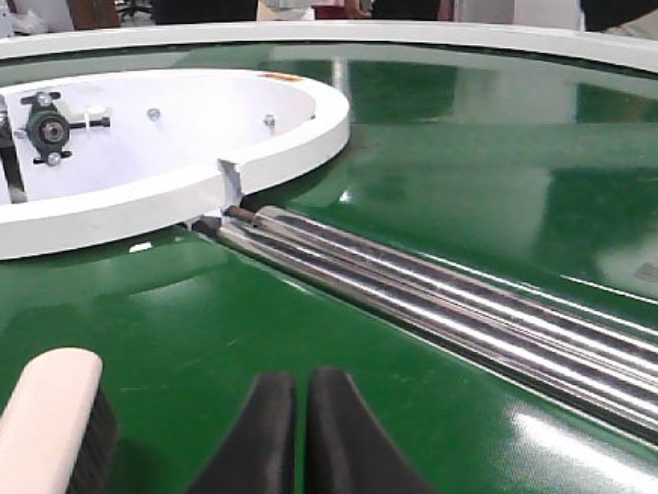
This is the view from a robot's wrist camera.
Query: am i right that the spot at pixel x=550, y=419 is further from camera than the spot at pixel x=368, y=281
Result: no
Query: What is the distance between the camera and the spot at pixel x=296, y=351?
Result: approx. 454 mm
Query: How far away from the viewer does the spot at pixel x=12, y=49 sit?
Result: approx. 1511 mm
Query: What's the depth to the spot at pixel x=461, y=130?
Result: approx. 896 mm
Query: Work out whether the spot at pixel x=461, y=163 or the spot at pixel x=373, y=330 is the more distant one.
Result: the spot at pixel x=461, y=163
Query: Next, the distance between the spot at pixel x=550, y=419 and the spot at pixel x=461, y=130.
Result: approx. 561 mm
